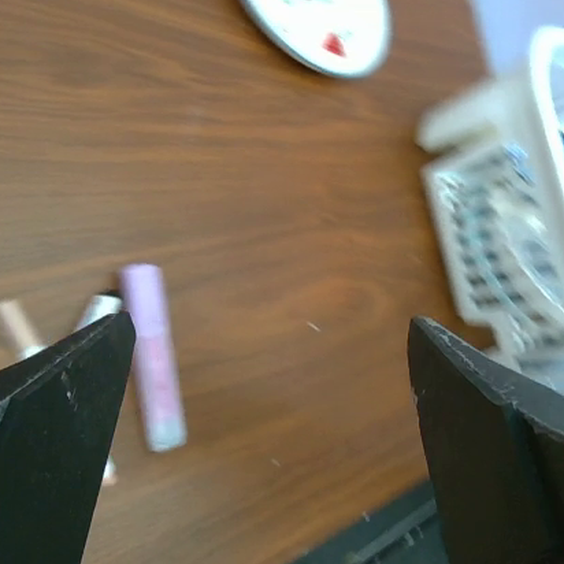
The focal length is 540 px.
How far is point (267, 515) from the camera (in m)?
0.382
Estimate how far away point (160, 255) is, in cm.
37.3
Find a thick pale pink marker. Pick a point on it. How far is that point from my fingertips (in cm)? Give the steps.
Where the fingertips would meet: pixel (267, 329), depth ≈ 14.8 cm
Thick pale pink marker: pixel (156, 379), depth ≈ 33.7 cm
Ahead = object depth - fingertip depth = 33.7 - 14.8 = 18.9 cm
Right of the fingertips ≈ -8.1 cm
Down from the fingertips ≈ 6.3 cm
Total distance = √(ahead² + right² + down²) = √(18.9² + (-8.1)² + 6.3²) = 21.5 cm
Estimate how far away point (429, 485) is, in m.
0.500
